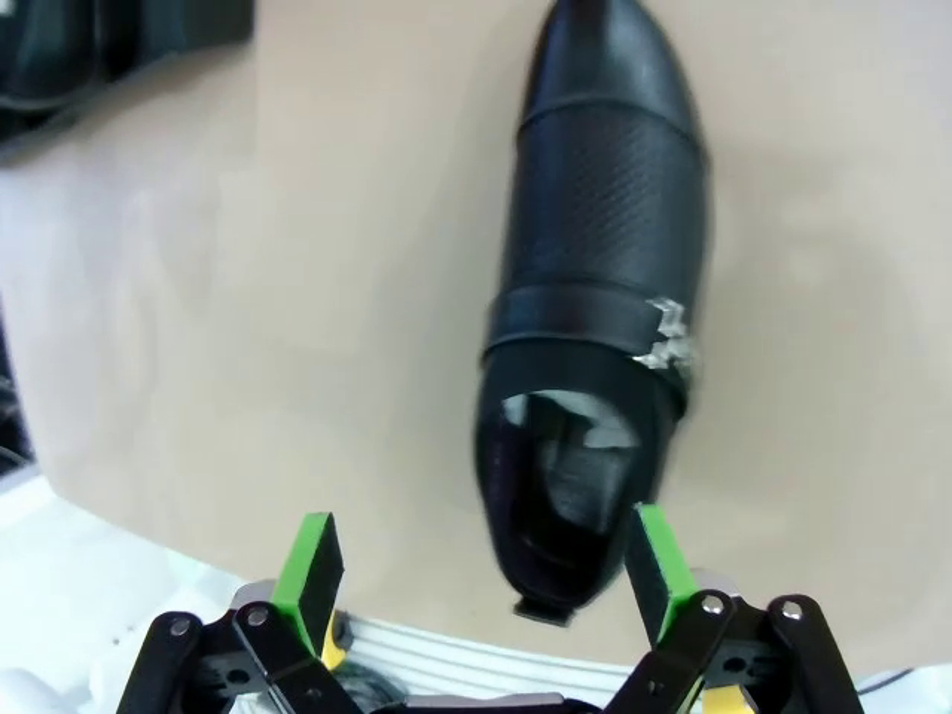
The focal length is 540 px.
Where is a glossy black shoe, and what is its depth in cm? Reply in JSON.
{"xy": [586, 360], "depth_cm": 17.8}
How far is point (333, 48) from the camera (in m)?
0.26
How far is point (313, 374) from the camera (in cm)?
32.7
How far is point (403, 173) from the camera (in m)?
0.27
